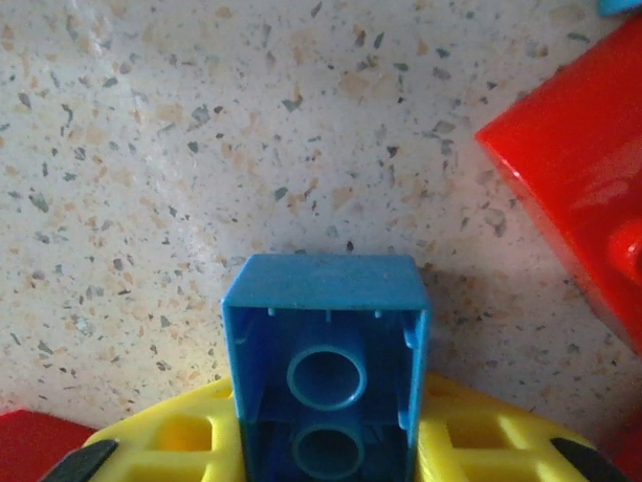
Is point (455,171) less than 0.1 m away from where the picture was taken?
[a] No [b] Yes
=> [b]
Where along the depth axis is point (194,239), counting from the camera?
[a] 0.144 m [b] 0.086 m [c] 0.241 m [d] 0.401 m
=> [b]
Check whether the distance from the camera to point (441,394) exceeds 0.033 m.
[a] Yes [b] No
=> [a]
